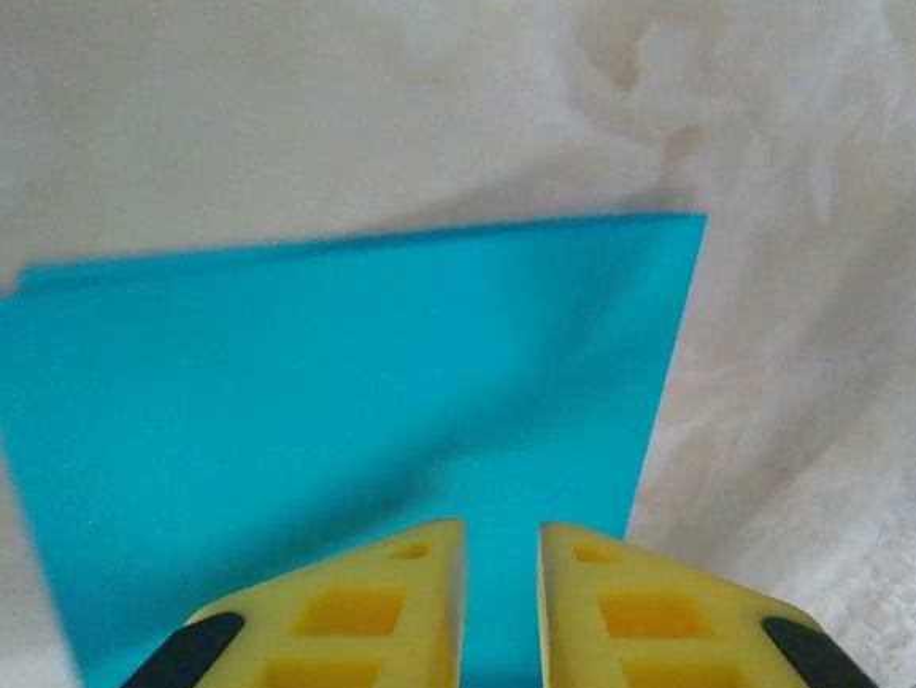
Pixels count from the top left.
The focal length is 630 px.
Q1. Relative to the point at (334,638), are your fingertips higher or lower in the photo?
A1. Higher

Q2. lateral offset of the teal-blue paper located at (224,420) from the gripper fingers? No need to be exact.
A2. Left: 3 centimeters

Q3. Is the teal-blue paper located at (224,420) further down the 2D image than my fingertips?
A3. No

